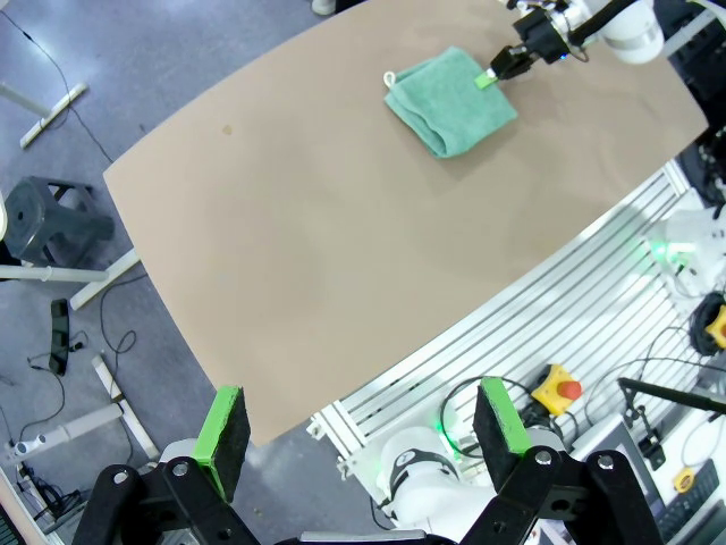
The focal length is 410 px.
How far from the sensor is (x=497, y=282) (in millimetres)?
660

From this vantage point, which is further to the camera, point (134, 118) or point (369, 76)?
point (134, 118)

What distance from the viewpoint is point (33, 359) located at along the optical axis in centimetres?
157.5

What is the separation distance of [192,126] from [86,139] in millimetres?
1434

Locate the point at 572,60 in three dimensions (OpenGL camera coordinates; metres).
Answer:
(0.427, 0.445, -0.674)

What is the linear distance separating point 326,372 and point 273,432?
139mm

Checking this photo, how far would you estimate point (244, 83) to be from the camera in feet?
2.232

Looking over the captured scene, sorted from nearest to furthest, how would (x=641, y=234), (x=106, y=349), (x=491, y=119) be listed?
(x=491, y=119) → (x=641, y=234) → (x=106, y=349)

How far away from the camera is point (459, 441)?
771mm

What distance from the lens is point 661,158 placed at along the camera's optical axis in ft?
2.175

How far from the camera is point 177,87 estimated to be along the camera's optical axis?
1.602 meters

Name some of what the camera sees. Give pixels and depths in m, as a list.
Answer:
- towel (450, 101): 0.648 m
- stool (51, 221): 1.201 m

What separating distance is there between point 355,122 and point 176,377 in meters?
1.342

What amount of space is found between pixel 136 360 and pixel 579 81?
1.811 metres

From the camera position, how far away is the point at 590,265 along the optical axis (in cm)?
79.9

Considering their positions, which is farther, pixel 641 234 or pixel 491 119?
pixel 641 234

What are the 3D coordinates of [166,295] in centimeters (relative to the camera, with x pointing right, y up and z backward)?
(-34.2, -2.6, -66.9)

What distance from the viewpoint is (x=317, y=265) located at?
2.186ft
